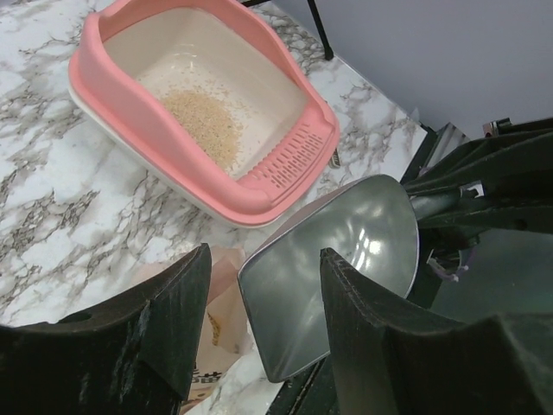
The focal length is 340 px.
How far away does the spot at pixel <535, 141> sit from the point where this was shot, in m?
Along the camera's viewing axis, the spot at pixel <535, 141> is 0.201 meters out.
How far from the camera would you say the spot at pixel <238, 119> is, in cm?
The camera is separated from the spot at pixel <238, 119> by 60.3 centimeters.
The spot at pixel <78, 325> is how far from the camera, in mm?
The z-distance from the camera to the spot at pixel <78, 325> is 64 millimeters.
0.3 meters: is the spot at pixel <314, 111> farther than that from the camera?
Yes.
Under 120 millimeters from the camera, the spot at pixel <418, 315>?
Yes.
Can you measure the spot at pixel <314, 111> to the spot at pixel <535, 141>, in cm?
A straight line from the spot at pixel <314, 111> to the spot at pixel <535, 141> would be 37.4 centimeters long.
